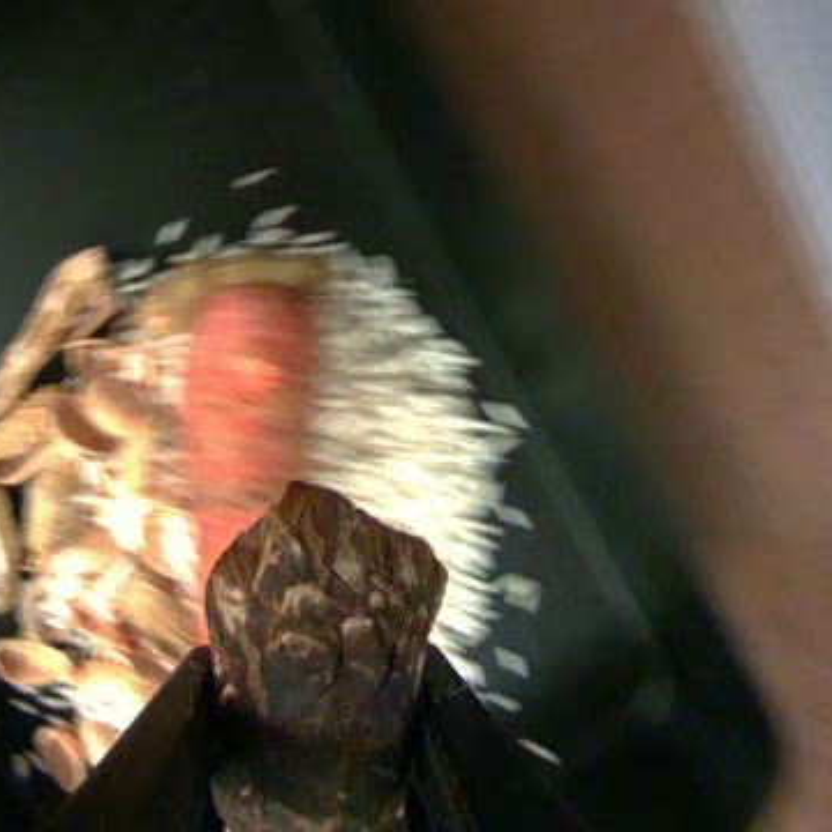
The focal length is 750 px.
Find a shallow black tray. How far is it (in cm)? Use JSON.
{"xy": [19, 130], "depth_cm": 17.4}
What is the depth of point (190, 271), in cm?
17.9
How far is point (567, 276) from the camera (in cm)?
18.8
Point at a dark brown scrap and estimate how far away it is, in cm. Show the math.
Pixel: (327, 585)
Endpoints: (213, 647), (418, 682)
Size in pixels = sqrt((418 - 213)^2 + (682 - 647)^2) = 208 px
True size ≈ 2.3 cm
Distance = focal length * true size / size in pixels = 750 * 2.3 / 208 = 8.3 cm
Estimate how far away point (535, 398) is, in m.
0.193
